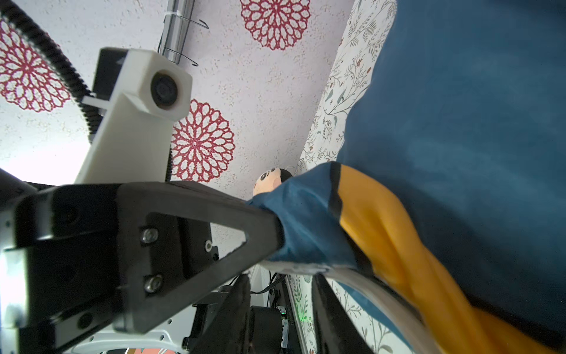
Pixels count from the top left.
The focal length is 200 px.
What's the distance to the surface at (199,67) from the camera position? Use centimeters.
I'd estimate 48.5 cm.
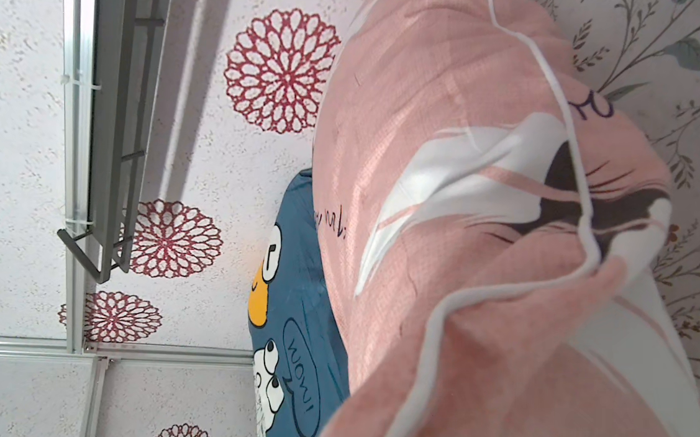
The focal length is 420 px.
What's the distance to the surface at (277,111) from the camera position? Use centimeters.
I'd estimate 61.9 cm.
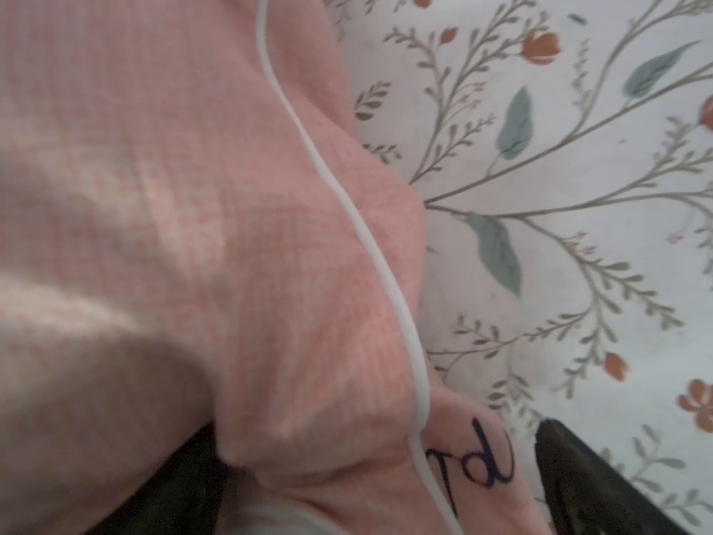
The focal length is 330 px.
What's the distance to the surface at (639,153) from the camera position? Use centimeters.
I'd estimate 12.7 cm.
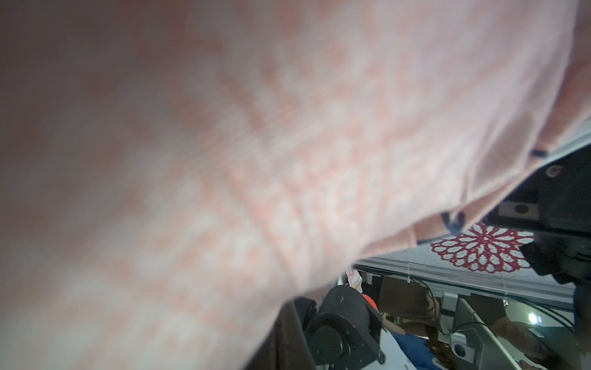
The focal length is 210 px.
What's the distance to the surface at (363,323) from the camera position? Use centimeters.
I'd estimate 24.6 cm.
